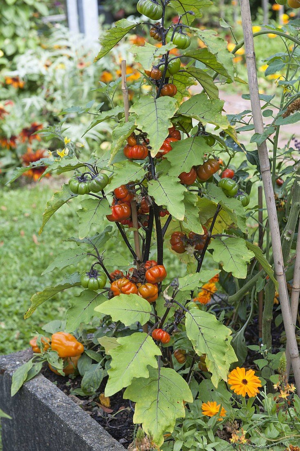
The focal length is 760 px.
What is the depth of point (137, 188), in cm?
147.2
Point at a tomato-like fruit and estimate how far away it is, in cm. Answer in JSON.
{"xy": [123, 287], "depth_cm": 143.7}
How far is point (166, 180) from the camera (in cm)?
136.9
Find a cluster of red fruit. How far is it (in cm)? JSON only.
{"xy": [139, 281], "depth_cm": 146.6}
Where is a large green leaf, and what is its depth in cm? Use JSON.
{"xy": [159, 401], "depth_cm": 140.5}
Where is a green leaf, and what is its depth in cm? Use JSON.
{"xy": [210, 342], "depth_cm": 135.6}
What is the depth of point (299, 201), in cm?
150.5
